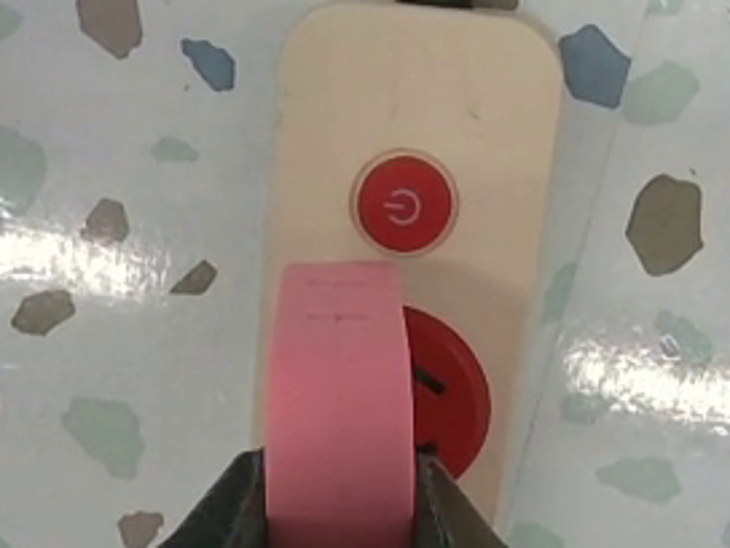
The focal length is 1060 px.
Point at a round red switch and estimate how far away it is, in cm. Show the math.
Pixel: (403, 197)
Opposite edges: (355, 204), (454, 204)
Apparent span = 454 - 355 = 99 px
Physical span ≈ 1.6 cm
Distance = focal length * physical span / apparent span = 1060 * 1.6 / 99 = 17.1 cm
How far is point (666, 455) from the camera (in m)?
0.215
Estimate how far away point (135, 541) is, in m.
0.229
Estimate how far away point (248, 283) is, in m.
0.209
